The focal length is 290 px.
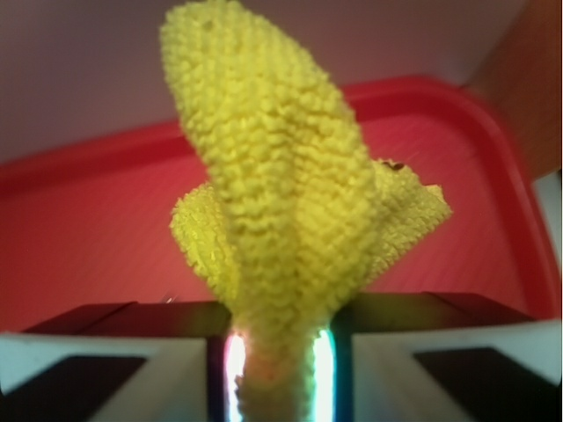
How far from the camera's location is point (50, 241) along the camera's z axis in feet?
0.621

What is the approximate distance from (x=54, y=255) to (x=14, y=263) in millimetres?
34

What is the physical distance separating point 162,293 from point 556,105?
24.2cm

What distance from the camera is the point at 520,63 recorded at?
0.144m

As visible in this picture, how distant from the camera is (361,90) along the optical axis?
18.0 centimetres

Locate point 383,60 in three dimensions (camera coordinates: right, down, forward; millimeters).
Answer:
(70, -93, 169)

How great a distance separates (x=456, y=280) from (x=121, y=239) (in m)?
0.209

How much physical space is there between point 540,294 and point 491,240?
0.134ft

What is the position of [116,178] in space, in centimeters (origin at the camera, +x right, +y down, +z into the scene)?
(-10.3, -2.5, 19.5)

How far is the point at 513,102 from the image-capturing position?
157 mm

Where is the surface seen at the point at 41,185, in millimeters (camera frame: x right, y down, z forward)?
(-161, -22, 197)

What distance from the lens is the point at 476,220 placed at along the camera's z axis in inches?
6.78

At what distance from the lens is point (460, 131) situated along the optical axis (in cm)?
18.1

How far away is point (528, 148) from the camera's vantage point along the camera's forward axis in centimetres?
15.6

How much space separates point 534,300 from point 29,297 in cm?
31.8

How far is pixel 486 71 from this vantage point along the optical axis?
17.0 centimetres

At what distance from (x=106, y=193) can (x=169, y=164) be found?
4.7cm

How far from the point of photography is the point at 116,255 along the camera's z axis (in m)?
0.184
